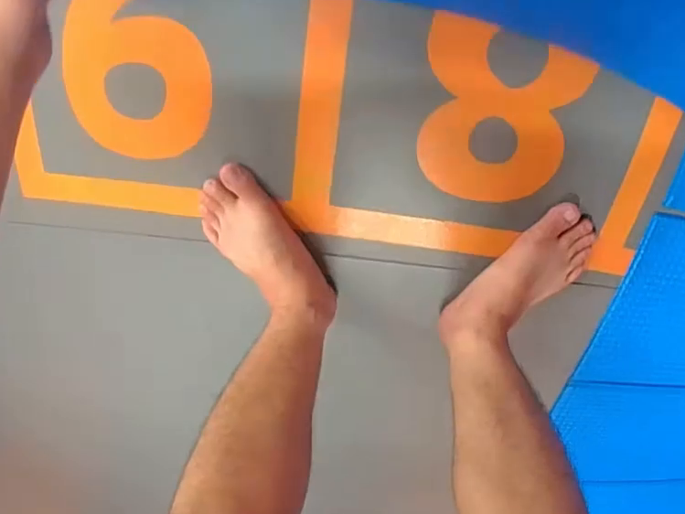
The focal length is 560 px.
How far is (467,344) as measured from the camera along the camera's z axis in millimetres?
636

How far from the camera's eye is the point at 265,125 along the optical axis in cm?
59.1

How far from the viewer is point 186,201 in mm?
662

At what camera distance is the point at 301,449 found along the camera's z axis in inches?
21.10

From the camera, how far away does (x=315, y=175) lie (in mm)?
634

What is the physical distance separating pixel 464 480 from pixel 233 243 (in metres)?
0.375

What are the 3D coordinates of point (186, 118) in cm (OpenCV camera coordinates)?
(-17.4, -15.4, 59.4)

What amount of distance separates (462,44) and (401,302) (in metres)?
1.020

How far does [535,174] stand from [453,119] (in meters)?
0.117

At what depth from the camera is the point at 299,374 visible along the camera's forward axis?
580mm

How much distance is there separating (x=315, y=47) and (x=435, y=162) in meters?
0.176

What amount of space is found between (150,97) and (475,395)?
47.7cm

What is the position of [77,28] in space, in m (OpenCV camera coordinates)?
(-0.288, -0.247, 0.522)

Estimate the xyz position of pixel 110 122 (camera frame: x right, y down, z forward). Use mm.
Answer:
(-272, -157, 605)

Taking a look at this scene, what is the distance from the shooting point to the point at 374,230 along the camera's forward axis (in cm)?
67.6

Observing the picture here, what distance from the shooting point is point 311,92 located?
0.565 m

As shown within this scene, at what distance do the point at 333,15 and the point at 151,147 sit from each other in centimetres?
26.5

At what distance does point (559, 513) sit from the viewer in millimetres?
428
